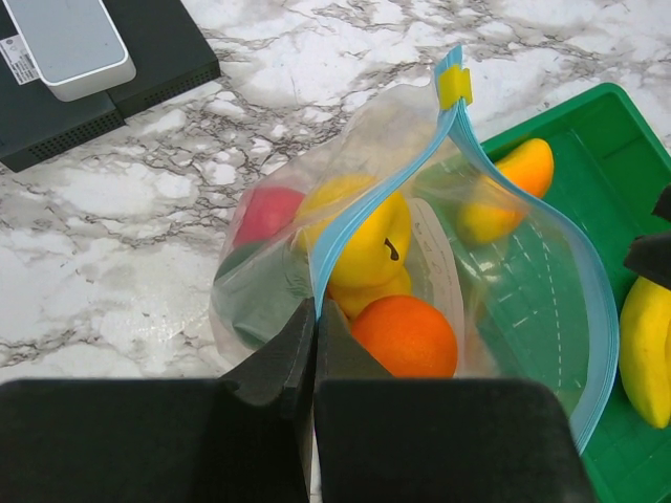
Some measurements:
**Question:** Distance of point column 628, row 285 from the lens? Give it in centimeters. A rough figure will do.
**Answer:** Roughly 41cm.

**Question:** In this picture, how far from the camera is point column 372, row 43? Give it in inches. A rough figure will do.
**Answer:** Its depth is about 17in.

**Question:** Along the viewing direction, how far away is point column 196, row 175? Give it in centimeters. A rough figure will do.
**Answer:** Roughly 37cm.

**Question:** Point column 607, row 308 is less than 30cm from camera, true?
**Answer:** Yes

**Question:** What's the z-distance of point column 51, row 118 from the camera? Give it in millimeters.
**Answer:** That's 338mm.

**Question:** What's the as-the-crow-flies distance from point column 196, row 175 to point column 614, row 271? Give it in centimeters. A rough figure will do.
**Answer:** Straight line: 42cm.

